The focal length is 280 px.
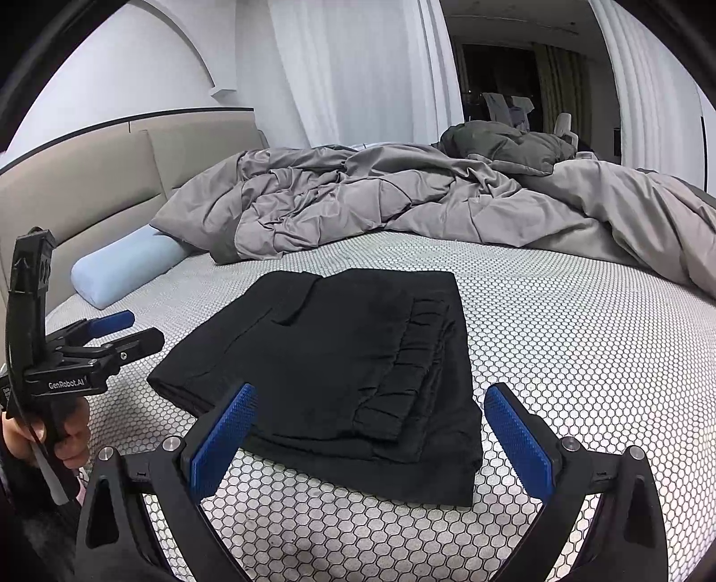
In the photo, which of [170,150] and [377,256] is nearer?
[377,256]

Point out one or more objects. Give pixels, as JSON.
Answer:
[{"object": "gathered elastic waistband", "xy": [412, 358]}, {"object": "pale blue bolster pillow", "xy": [125, 269]}, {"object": "beige headboard", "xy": [134, 170]}]

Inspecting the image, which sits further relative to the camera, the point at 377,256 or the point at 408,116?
the point at 408,116

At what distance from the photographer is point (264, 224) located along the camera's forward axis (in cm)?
64.8

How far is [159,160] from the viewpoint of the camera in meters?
0.956

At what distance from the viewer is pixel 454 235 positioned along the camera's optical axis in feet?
1.716

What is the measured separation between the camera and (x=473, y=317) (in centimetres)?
34.4

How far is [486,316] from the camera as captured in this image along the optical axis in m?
0.338

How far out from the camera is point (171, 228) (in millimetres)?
736

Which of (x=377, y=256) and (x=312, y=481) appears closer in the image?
(x=312, y=481)

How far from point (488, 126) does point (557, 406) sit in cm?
67.8

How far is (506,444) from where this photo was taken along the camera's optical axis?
0.283 ft

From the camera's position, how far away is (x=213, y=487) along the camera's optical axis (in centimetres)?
6.3

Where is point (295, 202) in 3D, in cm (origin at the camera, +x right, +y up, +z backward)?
(-19.2, 27.6, -69.1)

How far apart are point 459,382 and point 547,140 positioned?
0.606 meters

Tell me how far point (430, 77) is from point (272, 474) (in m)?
1.757

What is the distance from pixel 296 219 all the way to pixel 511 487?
664mm

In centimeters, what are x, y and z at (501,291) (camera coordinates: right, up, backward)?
(20.0, 1.9, -36.8)
